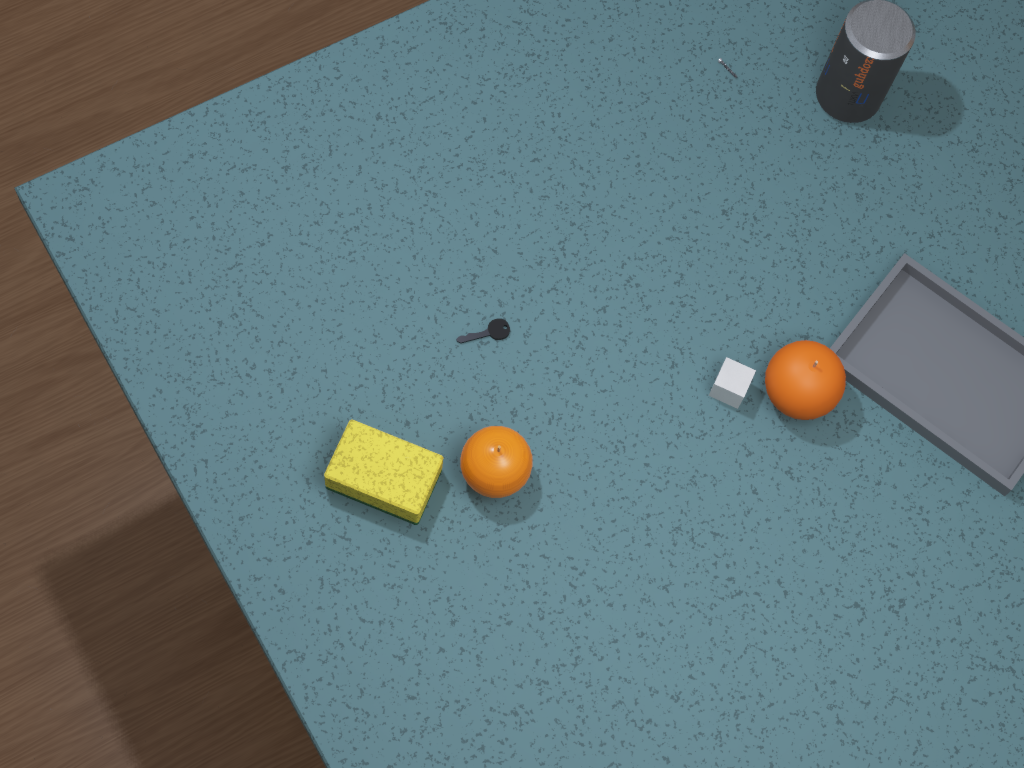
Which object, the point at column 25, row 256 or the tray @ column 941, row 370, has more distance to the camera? The point at column 25, row 256.
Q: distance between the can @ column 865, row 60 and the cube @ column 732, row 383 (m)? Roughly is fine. ~0.3 m.
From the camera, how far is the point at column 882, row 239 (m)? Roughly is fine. ~1.6 m.
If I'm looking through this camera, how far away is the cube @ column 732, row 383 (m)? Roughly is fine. ~1.5 m.
